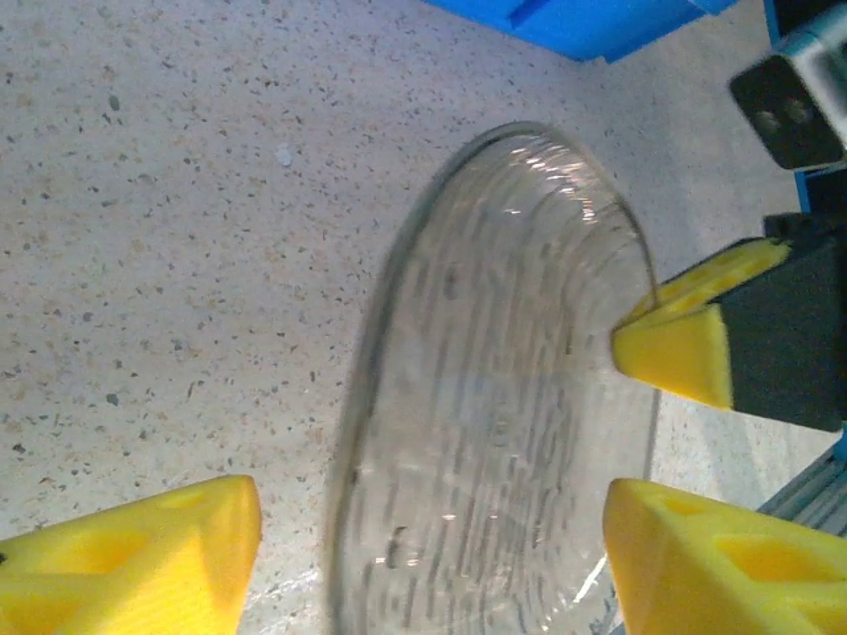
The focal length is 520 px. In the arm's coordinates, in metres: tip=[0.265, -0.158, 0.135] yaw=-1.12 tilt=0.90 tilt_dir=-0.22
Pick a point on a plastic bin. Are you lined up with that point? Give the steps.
Plastic bin: at (584, 29)
Where the gripper would land, going straight down: (224, 457)
Gap right in the picture ≈ 0.186 m
Gap up in the picture ≈ 0.250 m
Picture right, in the arm's axes = (cos(yaw), sin(yaw)) = (cos(-1.12), sin(-1.12)) = (0.436, -0.900)
Picture up, in the arm's axes = (-sin(yaw), cos(yaw)) = (0.900, 0.436)
Move = gap right × picture right + gap up × picture up = 0.186 × (0.436, -0.900) + 0.250 × (0.900, 0.436) = (0.306, -0.058) m
Goal = tip + move = (0.265, -0.158) + (0.306, -0.058) = (0.571, -0.216) m
Distance to move = √(0.306² + (-0.058)²) = 0.311 m
Lined up (within 0.02 m)? 0.311 ≥ 0.02, so no
